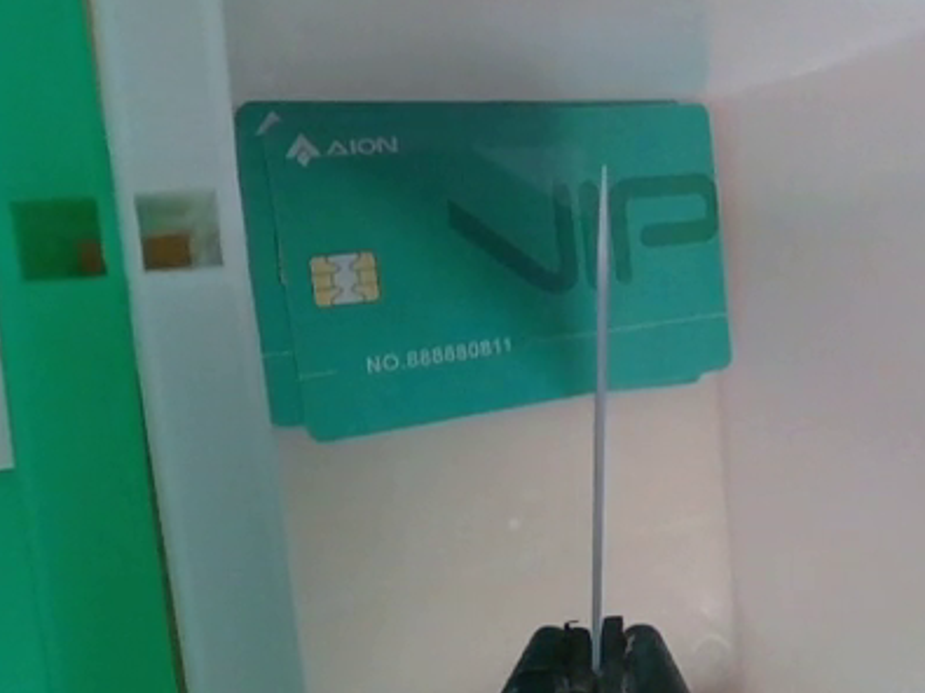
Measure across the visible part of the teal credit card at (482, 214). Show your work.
Physical size ≈ 5.5 cm
Edge pixels: (471, 106), (503, 409)
Size in the image = √((503 − 471)² + (409 − 106)²) = 305 px
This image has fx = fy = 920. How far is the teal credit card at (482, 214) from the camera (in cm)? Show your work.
Distance = focal length × physical size / size in the image = 920 × 5.5 / 305 = 16.6 cm
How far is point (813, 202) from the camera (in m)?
0.166
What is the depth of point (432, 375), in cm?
16.5
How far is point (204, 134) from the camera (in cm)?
8.2
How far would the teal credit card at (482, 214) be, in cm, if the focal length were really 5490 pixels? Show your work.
Distance = focal length × physical size / size in the image = 5490 × 5.5 / 305 = 99.0 cm
